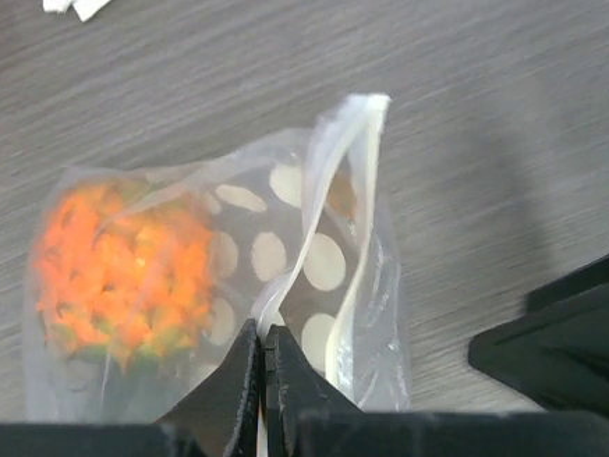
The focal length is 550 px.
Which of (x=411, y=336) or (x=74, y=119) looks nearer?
(x=411, y=336)

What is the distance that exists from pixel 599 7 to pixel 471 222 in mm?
157

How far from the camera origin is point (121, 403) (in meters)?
0.321

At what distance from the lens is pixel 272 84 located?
0.376 meters

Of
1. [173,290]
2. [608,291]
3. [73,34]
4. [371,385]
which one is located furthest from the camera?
[73,34]

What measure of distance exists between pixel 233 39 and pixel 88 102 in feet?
0.367

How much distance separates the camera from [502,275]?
1.116ft

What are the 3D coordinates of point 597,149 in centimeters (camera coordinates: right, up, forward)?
(17.9, 4.8, 34.6)

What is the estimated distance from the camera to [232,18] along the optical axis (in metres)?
0.386

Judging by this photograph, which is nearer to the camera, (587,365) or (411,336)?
(587,365)

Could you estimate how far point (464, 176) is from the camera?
35.2cm

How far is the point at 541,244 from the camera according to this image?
0.341 meters

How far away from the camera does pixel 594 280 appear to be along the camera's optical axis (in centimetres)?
23.2

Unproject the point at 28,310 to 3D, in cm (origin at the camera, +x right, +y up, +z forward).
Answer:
(-19.0, -5.6, 36.5)

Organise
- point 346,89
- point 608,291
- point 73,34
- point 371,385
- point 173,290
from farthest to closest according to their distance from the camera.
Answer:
point 73,34, point 346,89, point 371,385, point 173,290, point 608,291

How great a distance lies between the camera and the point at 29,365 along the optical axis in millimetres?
360

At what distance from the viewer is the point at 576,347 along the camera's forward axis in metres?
0.190

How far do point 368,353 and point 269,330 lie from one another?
19.4cm

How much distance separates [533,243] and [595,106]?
9.4 centimetres

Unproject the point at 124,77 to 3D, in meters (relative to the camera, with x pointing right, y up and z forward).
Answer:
(-0.127, 0.106, 0.389)

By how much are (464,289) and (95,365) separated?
230 mm

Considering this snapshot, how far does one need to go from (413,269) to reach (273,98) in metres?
0.146

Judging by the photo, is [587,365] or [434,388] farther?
[434,388]
